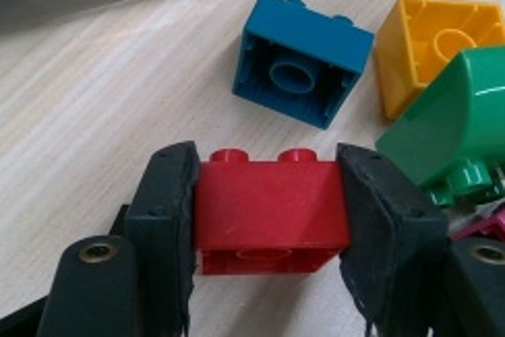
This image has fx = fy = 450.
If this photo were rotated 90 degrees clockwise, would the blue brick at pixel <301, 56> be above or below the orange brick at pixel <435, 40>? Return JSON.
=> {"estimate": "above"}
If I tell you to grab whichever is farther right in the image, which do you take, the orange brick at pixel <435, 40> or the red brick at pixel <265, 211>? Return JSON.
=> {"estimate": "the orange brick"}
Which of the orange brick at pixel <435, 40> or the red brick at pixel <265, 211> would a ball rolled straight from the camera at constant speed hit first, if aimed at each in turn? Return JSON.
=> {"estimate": "the red brick"}
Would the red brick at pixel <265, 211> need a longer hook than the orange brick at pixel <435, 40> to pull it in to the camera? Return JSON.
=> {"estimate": "no"}
